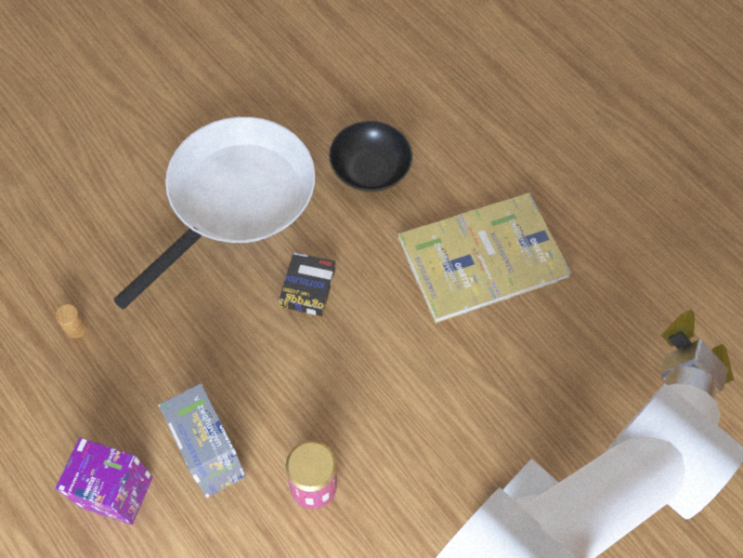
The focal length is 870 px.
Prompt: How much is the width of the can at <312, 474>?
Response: 63 mm.

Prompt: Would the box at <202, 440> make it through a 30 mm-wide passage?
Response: Nope.

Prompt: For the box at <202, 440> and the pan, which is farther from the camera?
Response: The pan.

